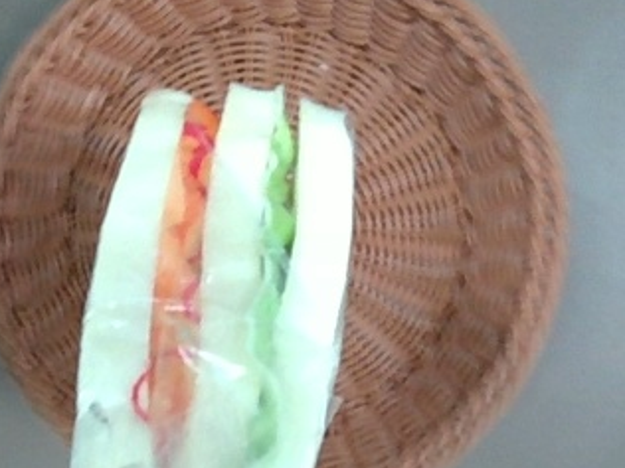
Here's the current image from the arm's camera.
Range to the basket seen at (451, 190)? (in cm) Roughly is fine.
Around 41 cm.
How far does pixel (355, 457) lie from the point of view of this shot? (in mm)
Around 402 mm.
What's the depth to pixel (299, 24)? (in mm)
Around 405 mm.
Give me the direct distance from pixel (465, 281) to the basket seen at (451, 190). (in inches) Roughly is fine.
Around 2 in.
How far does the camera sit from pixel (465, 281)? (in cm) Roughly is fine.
Around 42 cm.
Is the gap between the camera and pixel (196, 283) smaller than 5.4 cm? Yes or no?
No.
